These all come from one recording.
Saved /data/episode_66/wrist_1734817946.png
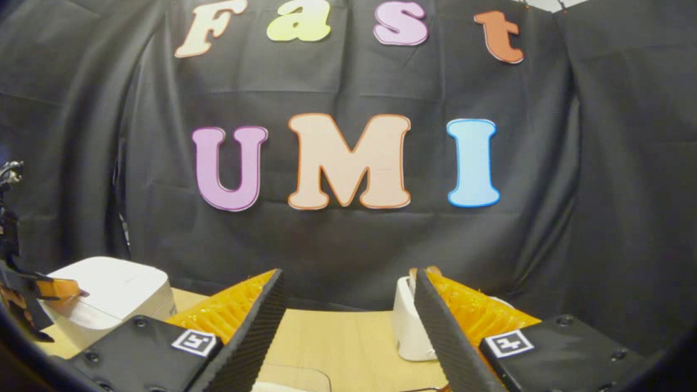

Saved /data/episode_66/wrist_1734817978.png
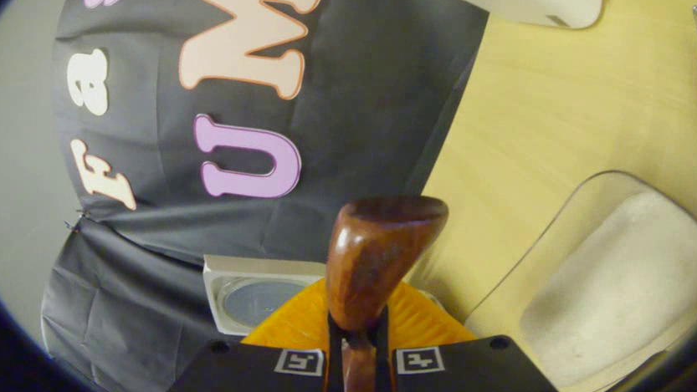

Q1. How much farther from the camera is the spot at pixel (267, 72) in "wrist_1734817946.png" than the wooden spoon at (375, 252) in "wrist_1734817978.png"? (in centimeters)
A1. 72.2 centimetres.

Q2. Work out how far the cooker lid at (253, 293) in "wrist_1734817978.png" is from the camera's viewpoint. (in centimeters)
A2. 40.8 centimetres.

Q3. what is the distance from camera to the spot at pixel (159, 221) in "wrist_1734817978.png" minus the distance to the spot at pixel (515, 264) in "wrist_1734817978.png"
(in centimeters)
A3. 43.7 centimetres.

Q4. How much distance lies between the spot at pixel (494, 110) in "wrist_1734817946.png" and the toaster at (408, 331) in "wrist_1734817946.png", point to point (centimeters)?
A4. 84.0 centimetres.

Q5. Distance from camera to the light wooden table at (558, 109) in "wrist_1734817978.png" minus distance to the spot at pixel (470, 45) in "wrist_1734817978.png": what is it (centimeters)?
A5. -22.7 centimetres.

